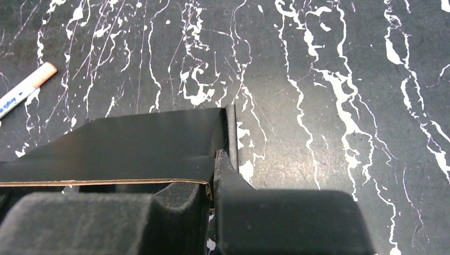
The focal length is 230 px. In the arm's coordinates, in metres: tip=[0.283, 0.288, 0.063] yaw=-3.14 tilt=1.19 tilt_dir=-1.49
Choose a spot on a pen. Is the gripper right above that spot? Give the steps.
Pen: pixel (30, 84)
Where the gripper would land: (227, 168)
Offset right in the picture ≈ -0.214 m
Offset up in the picture ≈ 0.096 m
Picture right, in the arm's axes = (cos(yaw), sin(yaw)) = (cos(-3.14), sin(-3.14)) = (-1.000, -0.002)
Picture up, in the arm's axes = (-sin(yaw), cos(yaw)) = (0.002, -1.000)
Move = offset right × picture right + offset up × picture up = -0.214 × (-1.000, -0.002) + 0.096 × (0.002, -1.000) = (0.214, -0.096) m
New position = tip + move = (0.283, 0.288) + (0.214, -0.096) = (0.497, 0.192) m
Distance to move = √(0.214² + (-0.096)²) = 0.235 m
Lined up (within 0.02 m)? 0.235 ≥ 0.02, so no
